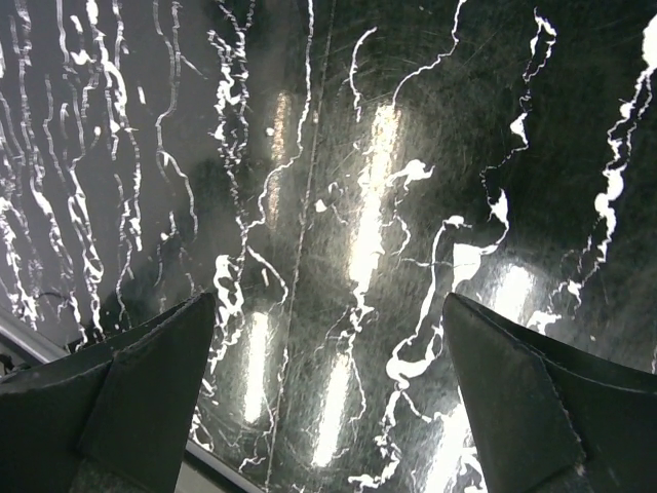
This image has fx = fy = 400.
Does the camera see the surface at 547,15 from a shorter distance than the surface at 338,122? Format: JSON Answer: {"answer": true}
Looking at this photo, what's the depth of the surface at 313,124 in cm? Format: JSON Answer: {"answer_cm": 20.3}
Need depth of the surface at 122,420 from the camera. Give it in cm. Format: JSON Answer: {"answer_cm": 8.5}
depth of the surface at 357,337
Give it in cm. Format: JSON Answer: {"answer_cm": 23.3}
